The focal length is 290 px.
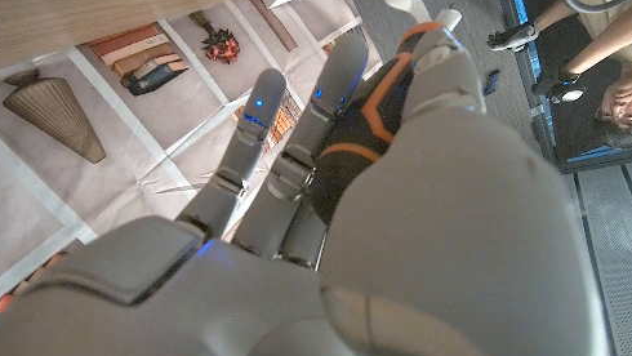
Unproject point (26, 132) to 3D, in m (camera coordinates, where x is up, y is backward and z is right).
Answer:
(0.055, -0.365, -0.380)

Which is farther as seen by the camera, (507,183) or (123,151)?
(123,151)

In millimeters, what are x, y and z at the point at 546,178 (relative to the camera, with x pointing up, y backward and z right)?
(0, -58, 45)

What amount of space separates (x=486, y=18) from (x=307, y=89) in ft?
4.759

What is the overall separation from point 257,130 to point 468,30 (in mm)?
1972

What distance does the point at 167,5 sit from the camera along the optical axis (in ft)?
1.670

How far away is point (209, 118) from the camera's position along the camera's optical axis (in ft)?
1.814

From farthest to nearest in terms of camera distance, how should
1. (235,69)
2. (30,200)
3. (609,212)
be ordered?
1. (609,212)
2. (235,69)
3. (30,200)

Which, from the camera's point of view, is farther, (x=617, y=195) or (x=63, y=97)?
(x=617, y=195)

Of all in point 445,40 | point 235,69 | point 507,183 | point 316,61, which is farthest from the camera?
point 316,61

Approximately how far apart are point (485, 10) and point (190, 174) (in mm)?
1840

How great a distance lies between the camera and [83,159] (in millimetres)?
402

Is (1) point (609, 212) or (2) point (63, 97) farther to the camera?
(1) point (609, 212)

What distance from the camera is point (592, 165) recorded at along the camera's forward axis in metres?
1.794

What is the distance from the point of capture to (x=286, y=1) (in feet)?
2.678

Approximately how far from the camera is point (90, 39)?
17.32 inches

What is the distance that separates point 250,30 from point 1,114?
484 mm

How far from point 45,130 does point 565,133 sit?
7.971 feet

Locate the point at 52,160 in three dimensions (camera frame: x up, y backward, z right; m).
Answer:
(0.021, -0.377, -0.358)

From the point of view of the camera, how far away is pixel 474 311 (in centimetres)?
4.7

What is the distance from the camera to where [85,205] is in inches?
15.50

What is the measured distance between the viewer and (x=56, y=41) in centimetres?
39.1

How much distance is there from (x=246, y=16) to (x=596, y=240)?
1875 millimetres
